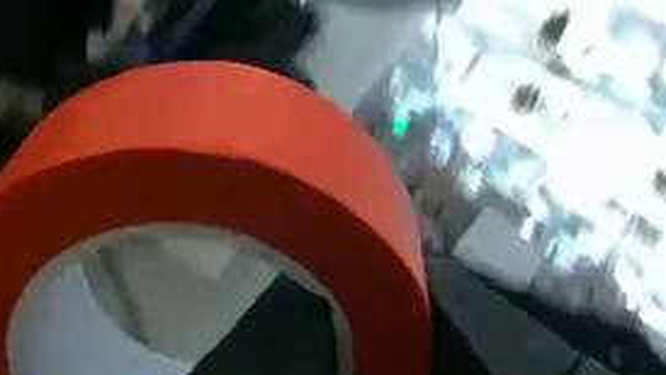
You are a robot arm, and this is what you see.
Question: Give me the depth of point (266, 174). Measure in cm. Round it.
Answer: 8 cm.

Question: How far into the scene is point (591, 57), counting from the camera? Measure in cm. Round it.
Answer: 340 cm.

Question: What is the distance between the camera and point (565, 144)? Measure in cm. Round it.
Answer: 335 cm.

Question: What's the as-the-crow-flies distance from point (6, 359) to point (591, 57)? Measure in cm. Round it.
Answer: 354 cm.

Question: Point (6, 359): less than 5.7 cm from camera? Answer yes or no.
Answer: No.

